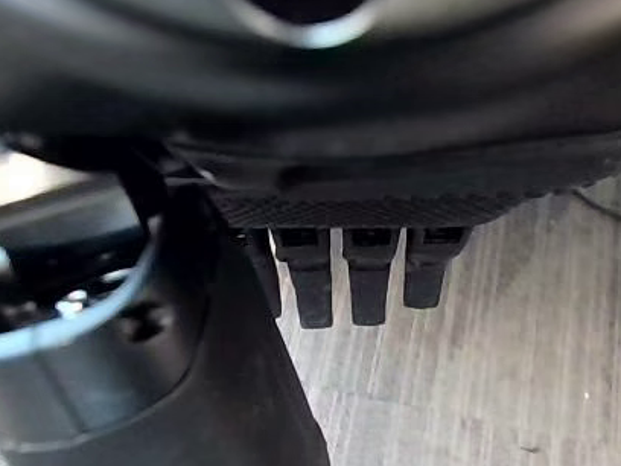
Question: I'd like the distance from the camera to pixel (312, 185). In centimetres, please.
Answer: 6.8

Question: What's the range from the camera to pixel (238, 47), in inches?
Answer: 2.0

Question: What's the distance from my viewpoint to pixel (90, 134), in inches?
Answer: 2.2

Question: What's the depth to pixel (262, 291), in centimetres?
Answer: 7.4

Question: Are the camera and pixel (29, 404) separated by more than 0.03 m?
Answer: yes

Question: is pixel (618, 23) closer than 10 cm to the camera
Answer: yes

